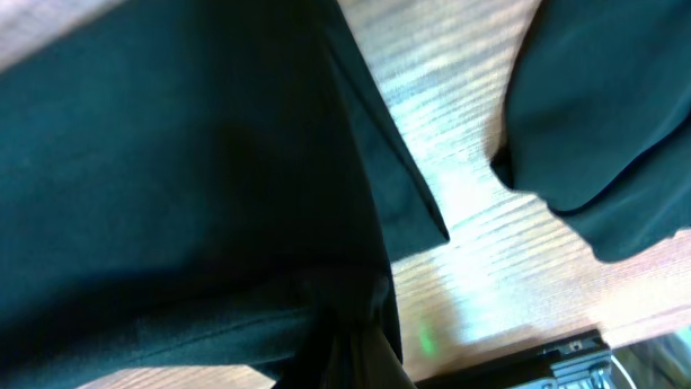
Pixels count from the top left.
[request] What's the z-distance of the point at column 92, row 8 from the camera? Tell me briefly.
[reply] Roughly 4.8 inches.
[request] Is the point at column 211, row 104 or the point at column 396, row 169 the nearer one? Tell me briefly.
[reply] The point at column 211, row 104, it seems.
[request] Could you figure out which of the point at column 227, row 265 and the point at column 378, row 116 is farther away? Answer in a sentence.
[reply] My answer is the point at column 227, row 265.
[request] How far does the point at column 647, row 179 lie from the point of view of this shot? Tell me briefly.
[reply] Maybe 6.5 inches.
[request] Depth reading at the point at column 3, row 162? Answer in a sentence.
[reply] The point at column 3, row 162 sits about 6.1 inches away.
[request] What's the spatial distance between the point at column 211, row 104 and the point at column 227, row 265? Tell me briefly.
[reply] Somewhere around 3.5 inches.
